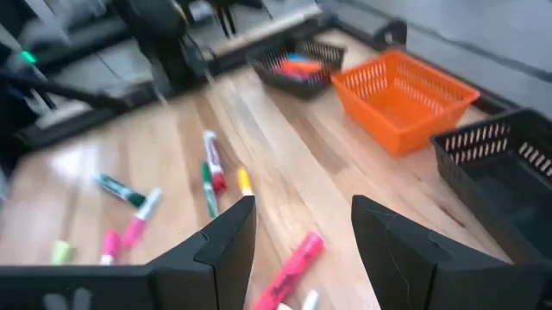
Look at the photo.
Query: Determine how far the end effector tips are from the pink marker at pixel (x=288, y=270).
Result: 18.9 cm
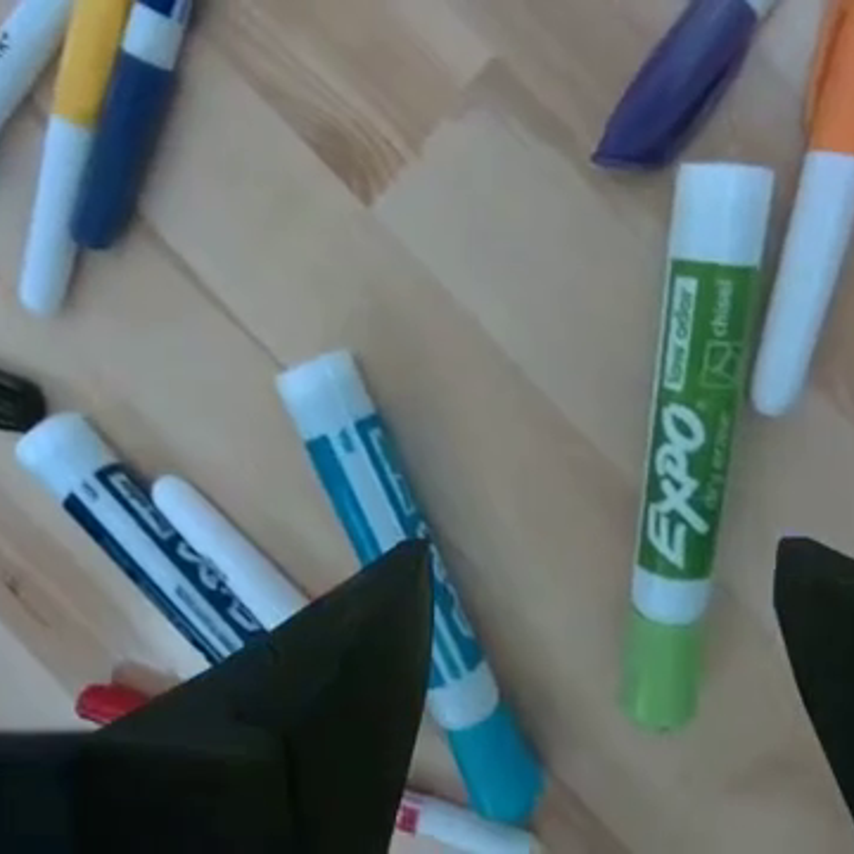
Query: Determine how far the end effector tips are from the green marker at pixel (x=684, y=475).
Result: 4.8 cm
